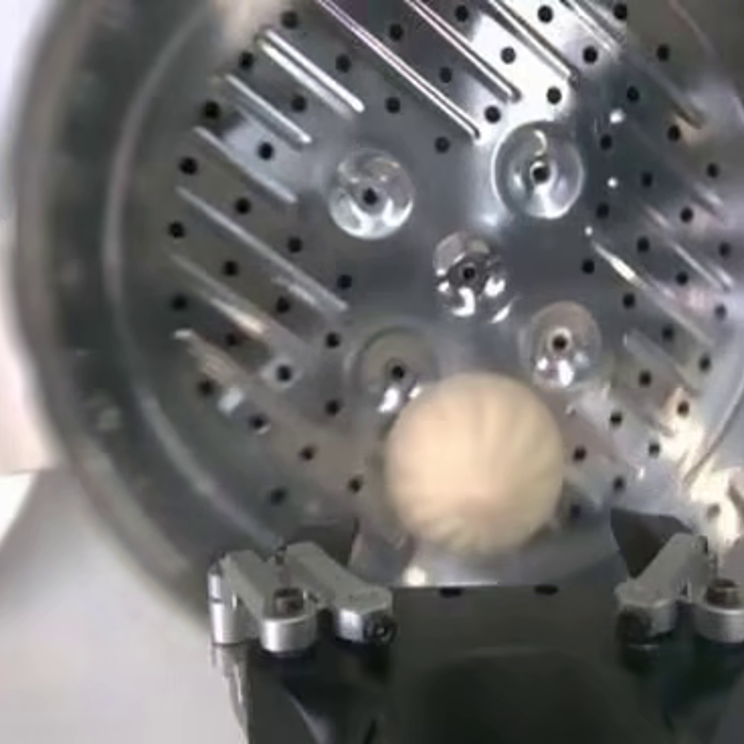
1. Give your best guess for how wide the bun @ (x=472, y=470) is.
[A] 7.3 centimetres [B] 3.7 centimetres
A
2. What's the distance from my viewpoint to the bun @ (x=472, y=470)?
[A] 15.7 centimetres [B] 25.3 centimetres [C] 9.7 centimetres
B
